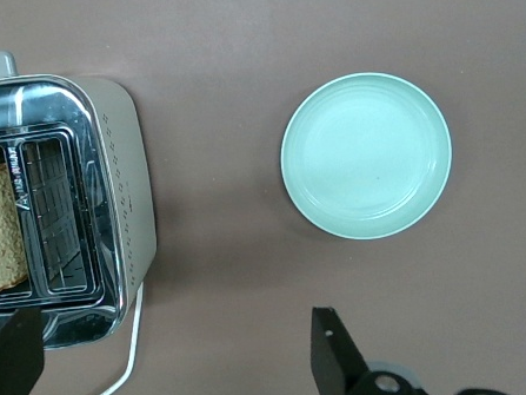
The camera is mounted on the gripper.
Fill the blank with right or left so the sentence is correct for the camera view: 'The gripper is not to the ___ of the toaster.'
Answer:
Left.
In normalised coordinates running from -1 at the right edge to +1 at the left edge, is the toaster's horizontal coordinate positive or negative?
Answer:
Positive.
